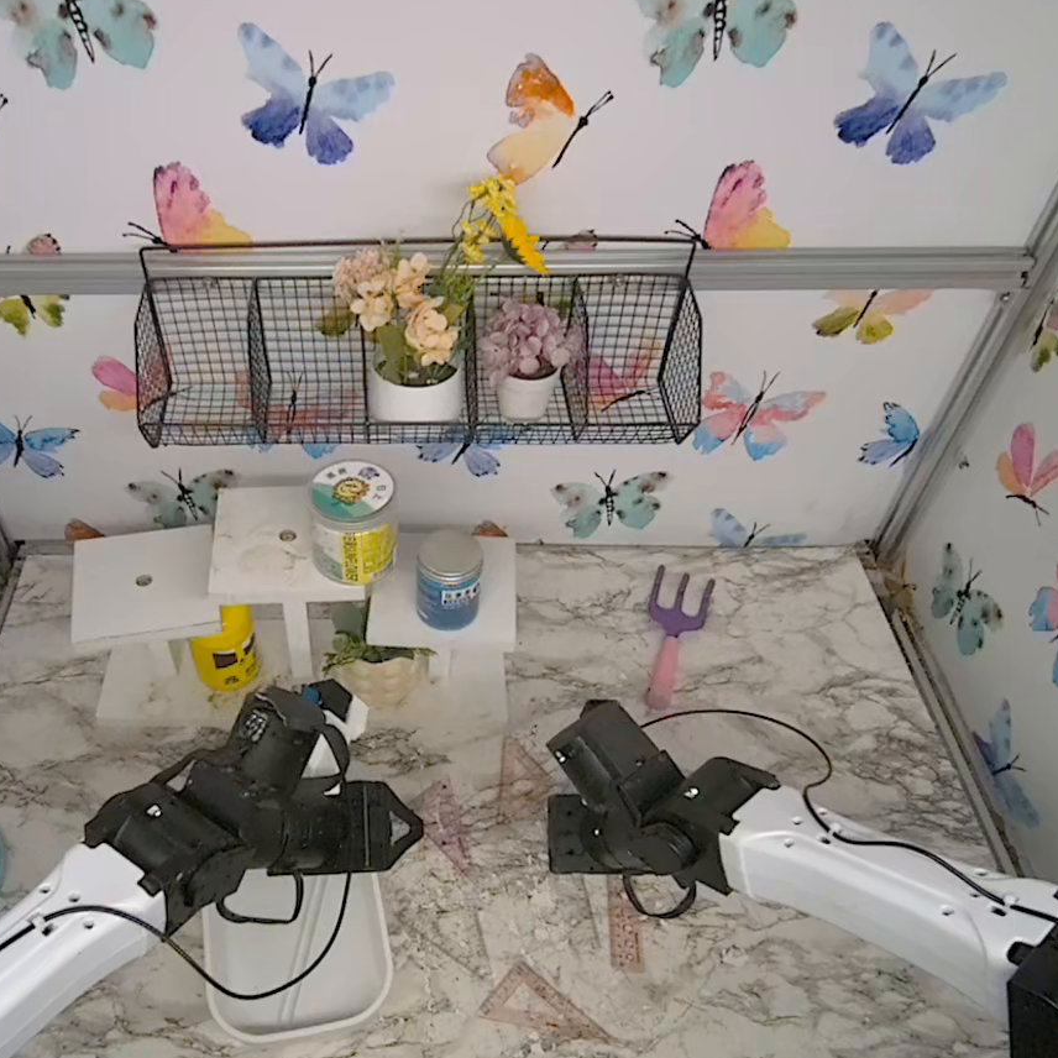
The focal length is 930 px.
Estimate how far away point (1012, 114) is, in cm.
86.3
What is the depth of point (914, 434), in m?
1.139
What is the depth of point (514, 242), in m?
0.883
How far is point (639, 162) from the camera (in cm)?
89.7
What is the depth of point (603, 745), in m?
0.675
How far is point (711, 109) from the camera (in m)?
0.855
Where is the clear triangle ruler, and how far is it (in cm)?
(461, 932), 90.9 cm
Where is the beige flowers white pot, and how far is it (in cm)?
(410, 309), 82.1 cm
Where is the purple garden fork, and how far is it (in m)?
(676, 619), 1.161 m
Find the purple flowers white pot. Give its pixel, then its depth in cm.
(527, 342), 90.9 cm
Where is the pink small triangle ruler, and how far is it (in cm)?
(574, 1020), 85.7 cm
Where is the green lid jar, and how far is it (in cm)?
(355, 508), 83.4 cm
